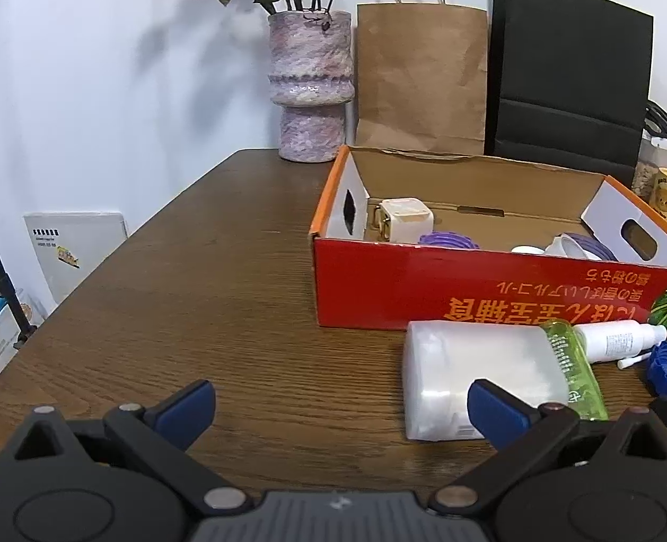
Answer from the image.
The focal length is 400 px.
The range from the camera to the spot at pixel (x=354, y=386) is 23.1 cm.
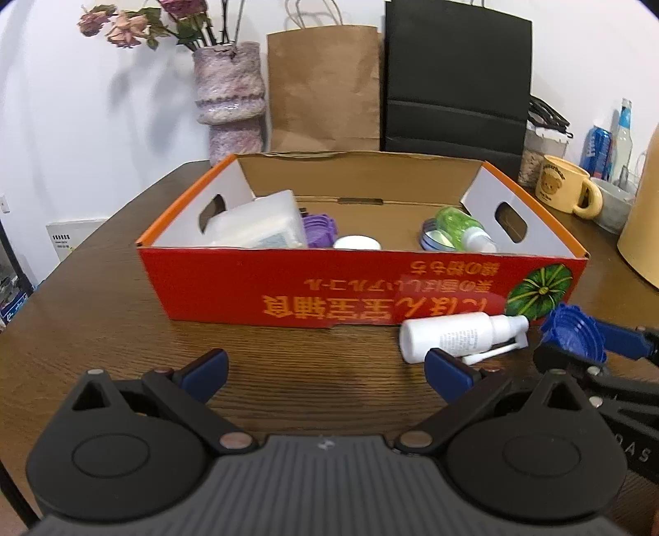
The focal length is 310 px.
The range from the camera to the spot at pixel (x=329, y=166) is 37.0 cm.
